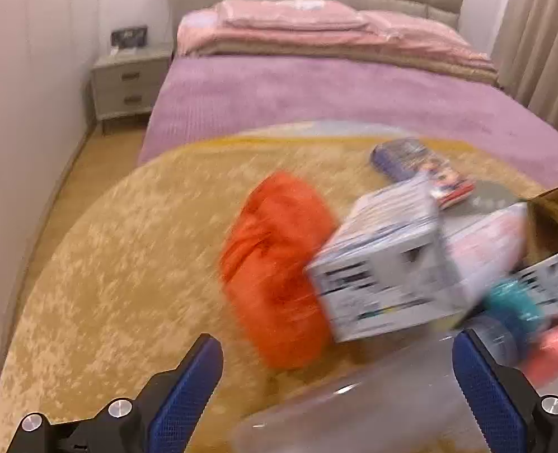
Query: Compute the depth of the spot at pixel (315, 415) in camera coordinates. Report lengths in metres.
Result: 0.160
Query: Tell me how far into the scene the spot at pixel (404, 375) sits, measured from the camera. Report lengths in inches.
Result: 6.9
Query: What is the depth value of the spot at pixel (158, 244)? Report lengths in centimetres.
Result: 24.2
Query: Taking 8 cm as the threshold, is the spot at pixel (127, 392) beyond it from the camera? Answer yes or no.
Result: yes
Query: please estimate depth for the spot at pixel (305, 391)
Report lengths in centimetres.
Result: 16.9
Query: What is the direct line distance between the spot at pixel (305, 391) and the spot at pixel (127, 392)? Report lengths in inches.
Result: 3.9
